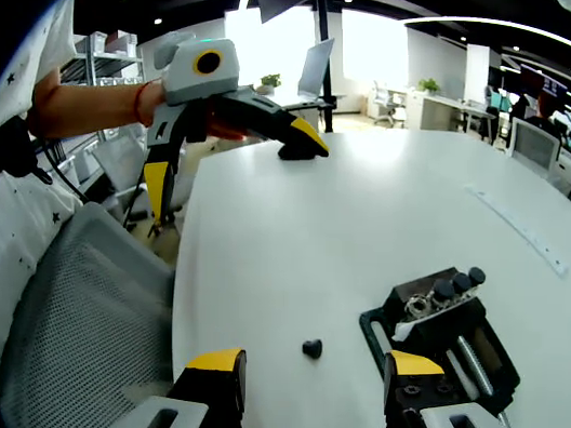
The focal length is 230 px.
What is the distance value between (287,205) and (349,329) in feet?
0.775

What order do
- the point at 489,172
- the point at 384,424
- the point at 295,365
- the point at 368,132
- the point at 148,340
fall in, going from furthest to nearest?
1. the point at 368,132
2. the point at 489,172
3. the point at 148,340
4. the point at 295,365
5. the point at 384,424

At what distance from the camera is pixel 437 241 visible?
0.275 meters

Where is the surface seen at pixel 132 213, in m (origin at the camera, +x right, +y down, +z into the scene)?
(-0.945, -0.038, 1.194)

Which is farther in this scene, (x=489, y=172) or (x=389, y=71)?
(x=389, y=71)

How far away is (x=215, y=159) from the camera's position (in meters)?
0.646

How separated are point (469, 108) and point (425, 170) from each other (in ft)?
11.637

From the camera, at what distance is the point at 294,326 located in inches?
8.11

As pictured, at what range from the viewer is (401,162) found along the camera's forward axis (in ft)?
1.661

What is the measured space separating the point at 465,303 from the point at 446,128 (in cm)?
445.1

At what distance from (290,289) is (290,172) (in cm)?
30.4

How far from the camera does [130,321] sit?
7.38 inches

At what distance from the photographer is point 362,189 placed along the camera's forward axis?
408 mm

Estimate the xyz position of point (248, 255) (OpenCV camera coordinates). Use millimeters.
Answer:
(-50, 54, 299)

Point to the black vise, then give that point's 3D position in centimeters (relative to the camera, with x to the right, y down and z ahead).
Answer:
(453, 335), at (13.7, 9.6, 13.1)

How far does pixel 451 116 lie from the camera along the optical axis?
310.0 centimetres

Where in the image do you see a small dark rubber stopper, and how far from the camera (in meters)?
(311, 348), 0.173 meters

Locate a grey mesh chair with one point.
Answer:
(83,326)

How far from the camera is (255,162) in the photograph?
1.868 feet

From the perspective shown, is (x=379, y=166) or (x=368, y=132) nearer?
(x=379, y=166)
